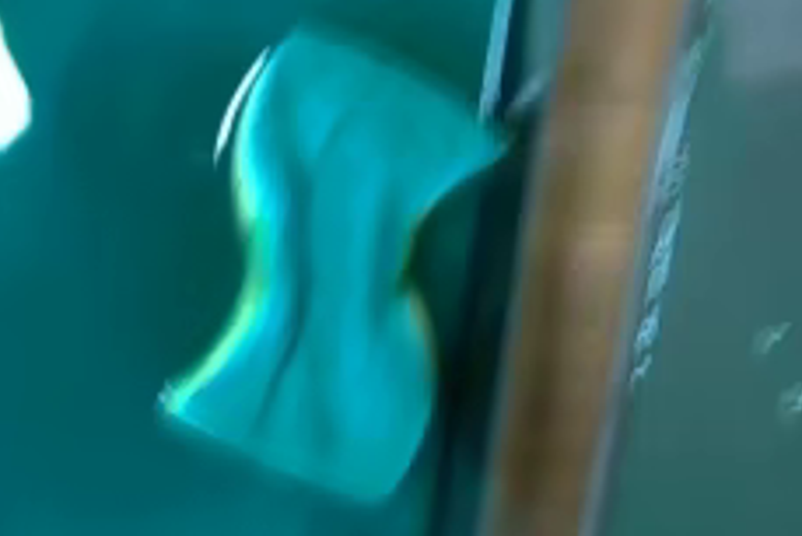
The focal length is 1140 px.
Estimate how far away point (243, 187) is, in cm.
31.0
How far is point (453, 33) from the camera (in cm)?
33.2
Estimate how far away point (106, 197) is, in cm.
33.5
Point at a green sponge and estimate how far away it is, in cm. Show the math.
Position in the image: (309, 394)
Edge pixels: (278, 472), (385, 58)
Size in pixels = √((385 - 278)² + (472 - 58)²) = 428 px
True size ≈ 11.5 cm
Depth = focal length × true size / size in pixels = 1140 × 11.5 / 428 = 30.6 cm
